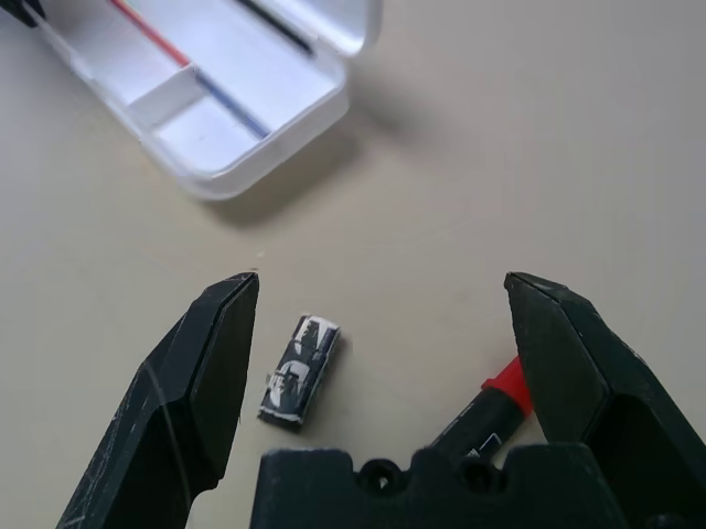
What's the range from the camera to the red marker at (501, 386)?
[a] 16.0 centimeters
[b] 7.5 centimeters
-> a
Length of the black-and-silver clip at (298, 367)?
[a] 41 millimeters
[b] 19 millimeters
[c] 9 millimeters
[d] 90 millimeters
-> a
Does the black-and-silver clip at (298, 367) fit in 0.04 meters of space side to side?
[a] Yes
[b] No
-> a
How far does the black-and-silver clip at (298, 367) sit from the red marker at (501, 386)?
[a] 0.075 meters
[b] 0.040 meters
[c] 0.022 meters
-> a
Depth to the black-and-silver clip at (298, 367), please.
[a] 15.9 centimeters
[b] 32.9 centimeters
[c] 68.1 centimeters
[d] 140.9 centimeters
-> a
